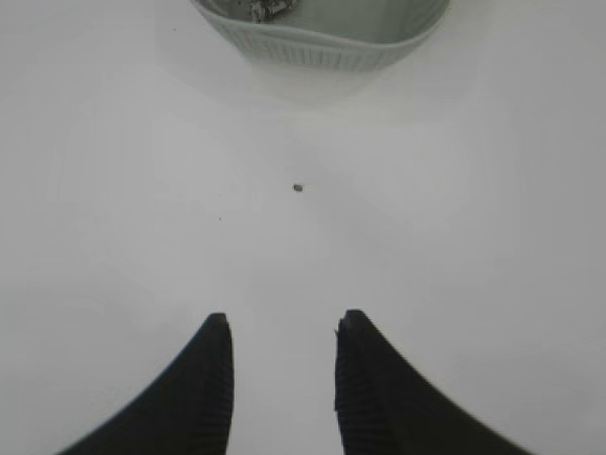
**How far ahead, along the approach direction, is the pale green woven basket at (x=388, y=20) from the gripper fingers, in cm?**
26.4 cm

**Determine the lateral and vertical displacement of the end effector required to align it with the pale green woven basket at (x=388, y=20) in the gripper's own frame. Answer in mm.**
78 mm to the right and 58 mm up

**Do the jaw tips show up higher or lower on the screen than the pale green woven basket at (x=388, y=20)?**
lower

